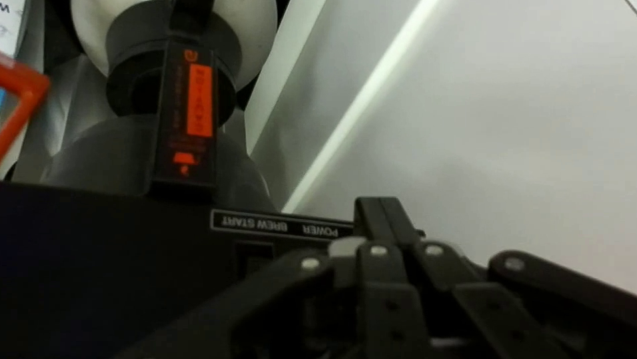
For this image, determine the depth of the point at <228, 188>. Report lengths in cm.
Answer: 23.0 cm or so.
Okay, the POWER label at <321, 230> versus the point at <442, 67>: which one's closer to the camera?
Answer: The POWER label at <321, 230>, I think.
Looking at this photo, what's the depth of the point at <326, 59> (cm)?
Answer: 50.0 cm or so.
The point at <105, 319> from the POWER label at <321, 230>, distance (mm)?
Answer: 88 mm or so.
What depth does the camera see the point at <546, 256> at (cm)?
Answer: Looks like 24.9 cm.
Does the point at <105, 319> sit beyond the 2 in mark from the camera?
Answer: yes
